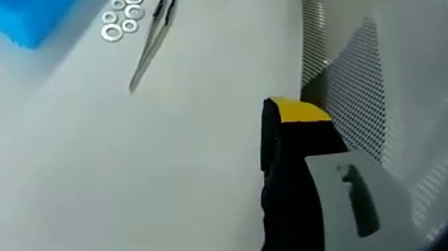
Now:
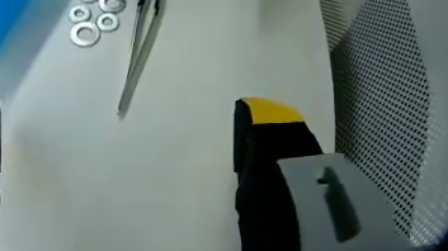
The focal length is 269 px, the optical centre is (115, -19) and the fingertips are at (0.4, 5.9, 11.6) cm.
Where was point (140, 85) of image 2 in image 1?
[146, 75]
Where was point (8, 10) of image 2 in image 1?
[56, 9]
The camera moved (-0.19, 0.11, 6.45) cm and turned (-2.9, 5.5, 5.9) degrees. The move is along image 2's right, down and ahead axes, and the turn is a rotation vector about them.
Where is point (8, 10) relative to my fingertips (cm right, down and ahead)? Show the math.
Match in image 1: (56, 9)
Lens distortion: too large to triangulate
Estimated depth ≈ 16.6 cm
Right of the camera ≈ -7.1 cm
Down from the camera ≈ 1.9 cm
Offset = (right, down, depth) - fingertips = (-7.1, 1.9, 16.6) - (0.4, 5.9, 11.6) = (-7.5, -4.0, 5.0) cm
If I closed now, would that point be between the fingertips? no
